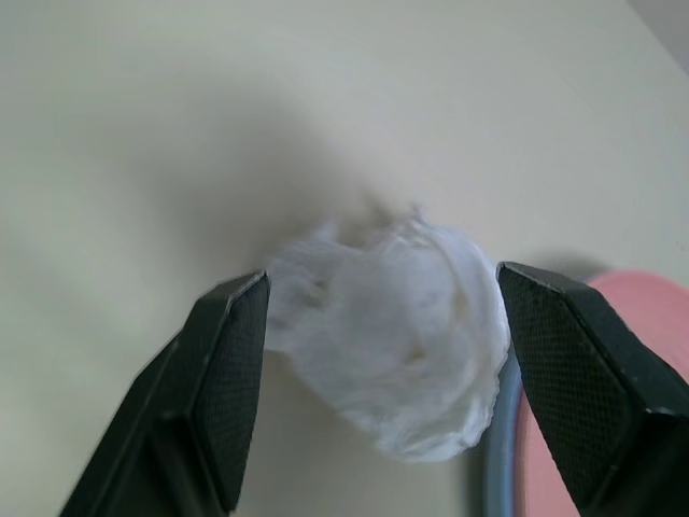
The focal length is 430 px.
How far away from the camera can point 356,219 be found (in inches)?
6.40

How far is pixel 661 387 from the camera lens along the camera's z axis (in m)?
0.06

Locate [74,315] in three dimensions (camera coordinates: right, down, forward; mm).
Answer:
(-67, 15, 107)

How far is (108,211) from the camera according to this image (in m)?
0.12

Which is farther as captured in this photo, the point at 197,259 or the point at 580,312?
the point at 197,259

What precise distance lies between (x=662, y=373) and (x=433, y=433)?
0.225ft

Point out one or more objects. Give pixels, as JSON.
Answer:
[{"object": "crumpled white tissue", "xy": [394, 329]}]

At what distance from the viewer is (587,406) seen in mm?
66

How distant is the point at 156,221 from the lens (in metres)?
0.13

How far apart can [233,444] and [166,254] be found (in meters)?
0.07

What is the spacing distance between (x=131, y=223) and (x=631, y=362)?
0.406 ft

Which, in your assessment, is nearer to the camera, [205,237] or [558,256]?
[205,237]

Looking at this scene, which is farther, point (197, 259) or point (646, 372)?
point (197, 259)

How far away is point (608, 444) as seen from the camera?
0.06 m

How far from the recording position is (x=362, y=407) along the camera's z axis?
0.381 feet

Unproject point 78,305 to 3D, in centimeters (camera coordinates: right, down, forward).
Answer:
(-6.7, 1.2, 10.9)

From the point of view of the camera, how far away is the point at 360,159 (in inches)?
6.91

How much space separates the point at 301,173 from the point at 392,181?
0.04 meters
